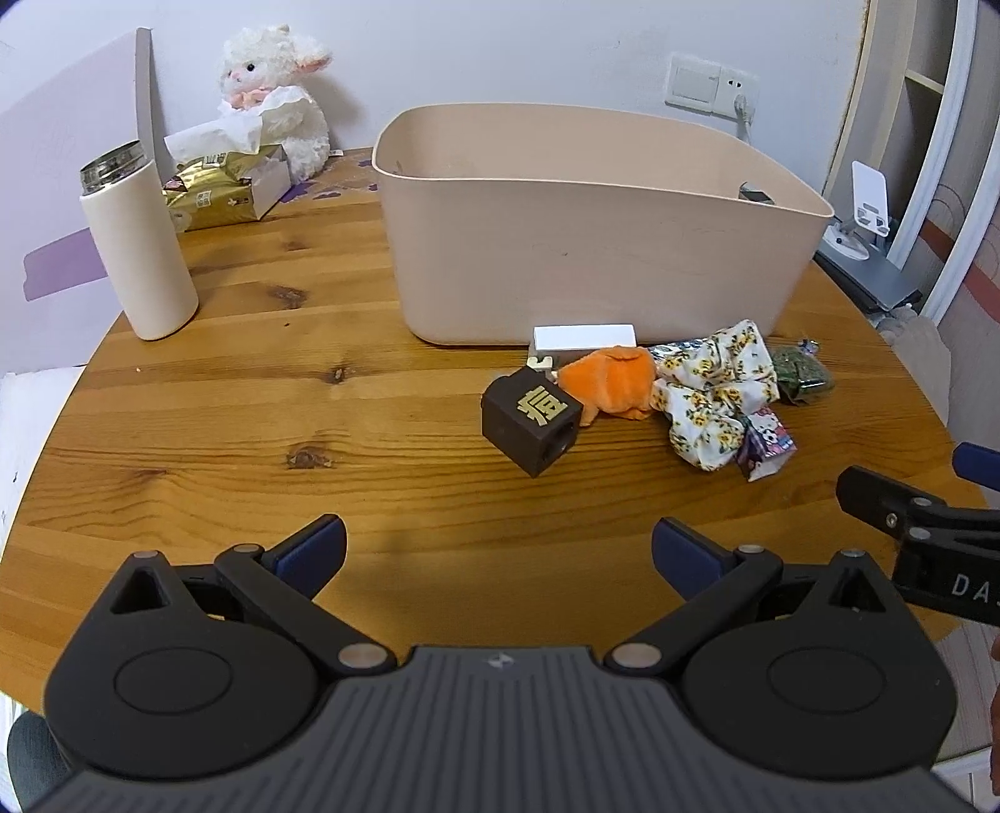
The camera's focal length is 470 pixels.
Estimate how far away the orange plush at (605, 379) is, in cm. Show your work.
Physical size ≈ 3.5 cm
Edge pixels: (601, 348), (610, 415)
Size in the image = √((610 − 601)² + (415 − 348)²) = 68 px
Depth = focal length × physical size / size in the image = 470 × 3.5 / 68 = 24.2 cm
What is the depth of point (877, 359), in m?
0.314
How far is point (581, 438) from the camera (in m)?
0.248
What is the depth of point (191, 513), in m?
0.203
